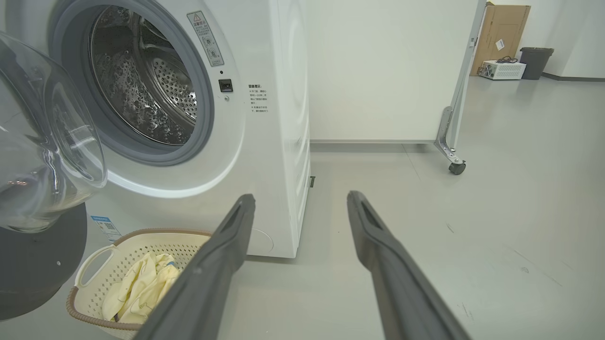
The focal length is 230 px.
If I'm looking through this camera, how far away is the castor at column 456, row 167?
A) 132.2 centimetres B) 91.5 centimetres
B
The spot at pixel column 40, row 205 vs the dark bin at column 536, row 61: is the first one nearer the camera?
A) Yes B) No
A
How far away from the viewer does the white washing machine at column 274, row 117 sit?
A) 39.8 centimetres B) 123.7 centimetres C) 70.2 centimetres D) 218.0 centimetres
A
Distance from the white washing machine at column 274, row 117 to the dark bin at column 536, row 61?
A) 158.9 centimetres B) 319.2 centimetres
B
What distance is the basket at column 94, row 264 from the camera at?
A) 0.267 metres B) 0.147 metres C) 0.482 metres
C
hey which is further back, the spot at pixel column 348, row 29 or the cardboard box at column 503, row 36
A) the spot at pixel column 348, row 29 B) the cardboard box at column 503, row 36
B
